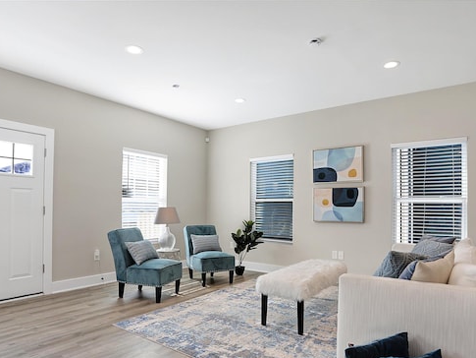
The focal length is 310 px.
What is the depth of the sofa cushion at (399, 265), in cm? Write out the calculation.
Edge pixels: (373, 275), (425, 257)
True size ≈ 38.9 cm
Size in the image = sqrt((425 - 373)^2 + (275 - 257)^2) = 55 px
Distance from the camera = focal length * true size / size in the image = 310 * 38.9 / 55 = 219.3 cm
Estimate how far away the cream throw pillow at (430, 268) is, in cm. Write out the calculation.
Edge pixels: (415, 268), (453, 267)
True size ≈ 22.8 cm
Size in the image = sqrt((453 - 415)^2 + (268 - 267)^2) = 38 px
Distance from the camera = focal length * true size / size in the image = 310 * 22.8 / 38 = 186.0 cm
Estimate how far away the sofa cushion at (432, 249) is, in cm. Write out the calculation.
Edge pixels: (411, 252), (453, 245)
True size ≈ 39.8 cm
Size in the image = sqrt((453 - 411)^2 + (252 - 245)^2) = 43 px
Distance from the camera = focal length * true size / size in the image = 310 * 39.8 / 43 = 286.9 cm
